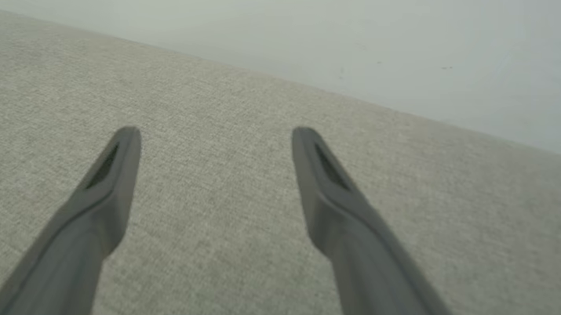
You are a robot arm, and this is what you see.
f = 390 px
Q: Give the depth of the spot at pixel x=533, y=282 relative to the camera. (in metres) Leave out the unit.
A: 0.17
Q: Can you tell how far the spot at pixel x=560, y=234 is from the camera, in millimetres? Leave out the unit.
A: 199
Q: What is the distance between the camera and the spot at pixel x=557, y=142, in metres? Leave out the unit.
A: 0.46
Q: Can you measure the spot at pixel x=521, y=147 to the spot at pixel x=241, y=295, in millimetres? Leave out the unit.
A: 223
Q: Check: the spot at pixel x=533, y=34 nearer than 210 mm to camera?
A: No
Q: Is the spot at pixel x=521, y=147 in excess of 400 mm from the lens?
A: No
